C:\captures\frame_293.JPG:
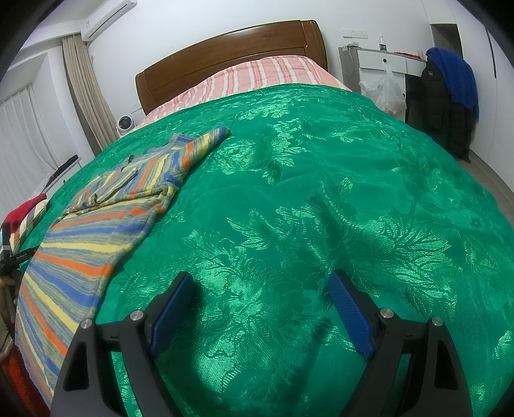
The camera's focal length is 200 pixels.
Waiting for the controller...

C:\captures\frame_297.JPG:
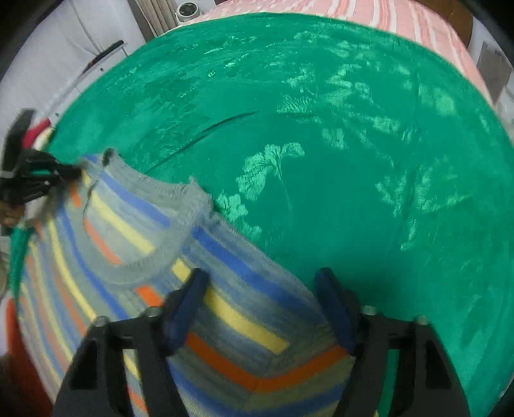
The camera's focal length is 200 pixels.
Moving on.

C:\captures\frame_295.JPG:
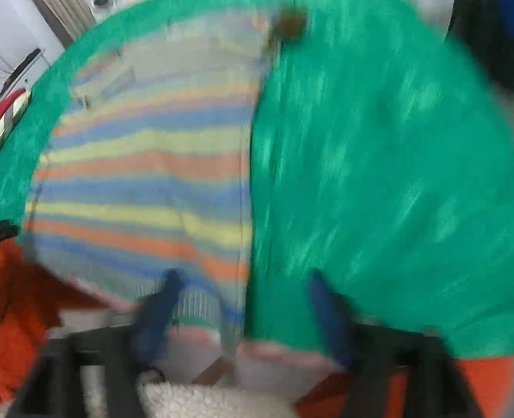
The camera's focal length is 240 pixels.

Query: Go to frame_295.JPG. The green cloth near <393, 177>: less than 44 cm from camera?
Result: yes
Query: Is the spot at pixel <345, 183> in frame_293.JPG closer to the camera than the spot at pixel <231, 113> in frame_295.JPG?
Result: yes
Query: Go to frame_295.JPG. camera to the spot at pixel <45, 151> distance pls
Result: 30.0 cm
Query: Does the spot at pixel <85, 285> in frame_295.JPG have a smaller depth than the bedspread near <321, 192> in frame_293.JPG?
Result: no
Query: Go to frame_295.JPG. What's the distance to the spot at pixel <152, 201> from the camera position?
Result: 21.2 cm
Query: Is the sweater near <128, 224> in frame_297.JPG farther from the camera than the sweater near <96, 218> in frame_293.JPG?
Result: no
